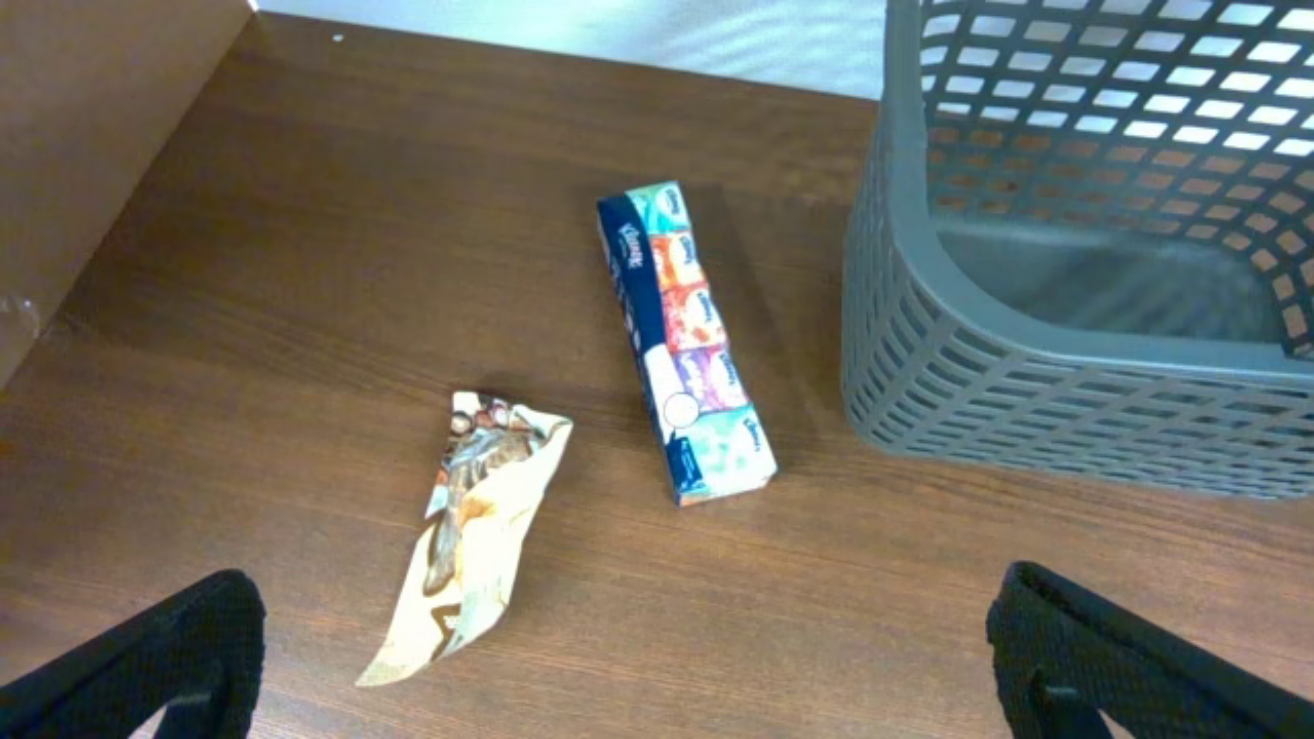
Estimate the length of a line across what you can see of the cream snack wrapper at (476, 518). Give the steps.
Physical size ≈ 18.2 cm
Endpoints: (427, 664), (515, 406)
Apparent size = sqrt((515 - 427)^2 + (664 - 406)^2) = 273 px
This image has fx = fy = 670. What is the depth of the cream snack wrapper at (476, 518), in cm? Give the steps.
Distance = focal length * physical size / apparent size = 670 * 18.2 / 273 = 44.7 cm
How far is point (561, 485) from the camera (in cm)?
52.2
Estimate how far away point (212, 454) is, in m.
0.529
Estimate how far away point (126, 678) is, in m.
0.062
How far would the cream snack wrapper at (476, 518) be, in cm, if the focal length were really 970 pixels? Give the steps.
Distance = focal length * physical size / apparent size = 970 * 18.2 / 273 = 64.7 cm
